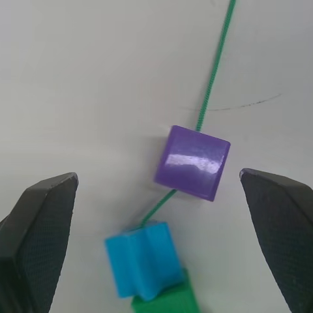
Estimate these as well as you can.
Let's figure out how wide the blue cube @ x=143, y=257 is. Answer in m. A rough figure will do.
0.03
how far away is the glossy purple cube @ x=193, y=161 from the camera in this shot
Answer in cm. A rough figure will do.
12
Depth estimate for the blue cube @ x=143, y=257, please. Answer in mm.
127
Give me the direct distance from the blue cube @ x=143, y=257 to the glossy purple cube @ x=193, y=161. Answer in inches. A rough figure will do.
2
